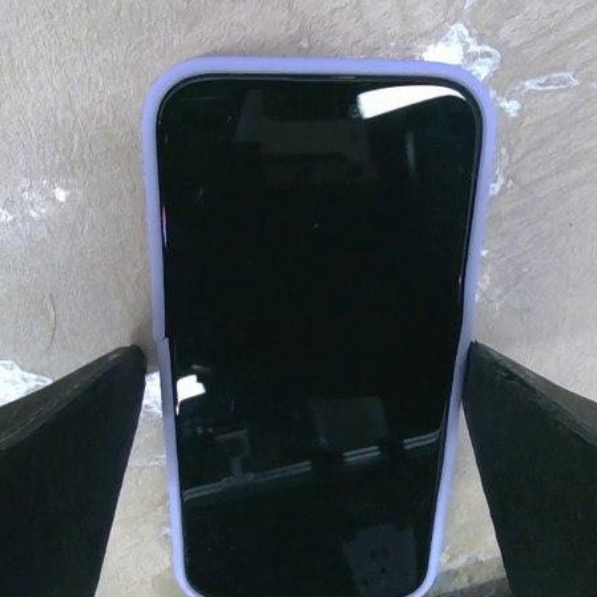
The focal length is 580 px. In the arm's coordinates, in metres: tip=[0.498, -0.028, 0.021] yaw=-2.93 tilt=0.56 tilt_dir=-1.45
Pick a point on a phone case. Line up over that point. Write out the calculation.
Phone case: at (206, 65)
Spot straight below the gripper: (294, 388)
Offset right in the image ≈ -0.019 m
Offset up in the image ≈ 0.078 m
Image right, in the arm's axes = (cos(yaw), sin(yaw)) = (cos(-2.93), sin(-2.93)) = (-0.978, -0.210)
Image up, in the arm's axes = (-sin(yaw), cos(yaw)) = (0.210, -0.978)
Move = offset right × image right + offset up × image up = -0.019 × (-0.978, -0.210) + 0.078 × (0.210, -0.978) = (0.035, -0.072) m
Target = tip + move = (0.498, -0.028) + (0.035, -0.072) = (0.533, -0.100) m
Distance to move = √(0.035² + (-0.072)²) = 0.080 m
Lined up to begin with (within 0.02 m)? 0.080 ≥ 0.02, so no
